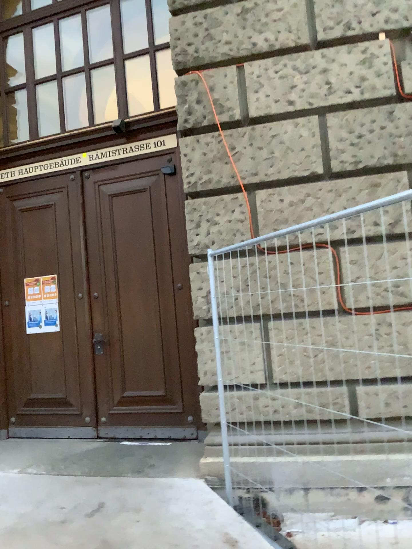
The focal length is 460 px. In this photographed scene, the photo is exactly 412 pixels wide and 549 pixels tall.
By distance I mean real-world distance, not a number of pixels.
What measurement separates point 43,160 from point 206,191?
2334mm

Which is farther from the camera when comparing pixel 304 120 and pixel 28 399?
pixel 28 399

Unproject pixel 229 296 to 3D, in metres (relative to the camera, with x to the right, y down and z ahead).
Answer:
(0.17, 0.19, 3.19)

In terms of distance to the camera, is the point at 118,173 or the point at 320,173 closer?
the point at 320,173

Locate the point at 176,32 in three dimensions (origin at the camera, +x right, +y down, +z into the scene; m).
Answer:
(-0.24, -1.92, 3.70)

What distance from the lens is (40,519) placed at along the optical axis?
298 cm

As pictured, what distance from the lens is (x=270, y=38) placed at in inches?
139

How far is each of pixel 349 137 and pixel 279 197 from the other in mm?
676

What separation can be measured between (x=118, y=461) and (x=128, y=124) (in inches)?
125

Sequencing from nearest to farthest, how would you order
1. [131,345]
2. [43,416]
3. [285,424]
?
[285,424], [131,345], [43,416]

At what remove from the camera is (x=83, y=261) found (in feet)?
15.7

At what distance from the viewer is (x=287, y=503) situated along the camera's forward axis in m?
3.02

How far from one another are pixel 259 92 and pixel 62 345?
3.18 meters

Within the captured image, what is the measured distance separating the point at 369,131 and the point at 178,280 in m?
2.16

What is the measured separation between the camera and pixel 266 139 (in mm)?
3490

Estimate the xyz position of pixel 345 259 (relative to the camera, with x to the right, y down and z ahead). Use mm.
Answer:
(960, -62, 3117)

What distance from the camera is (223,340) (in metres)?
3.41

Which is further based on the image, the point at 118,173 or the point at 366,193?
the point at 118,173

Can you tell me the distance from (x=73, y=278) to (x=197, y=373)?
1.89m

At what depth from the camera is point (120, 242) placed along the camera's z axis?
4641 mm

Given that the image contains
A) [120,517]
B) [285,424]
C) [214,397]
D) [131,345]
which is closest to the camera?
[120,517]

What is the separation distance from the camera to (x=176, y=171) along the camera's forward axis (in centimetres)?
443

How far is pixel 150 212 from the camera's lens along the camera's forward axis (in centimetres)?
454
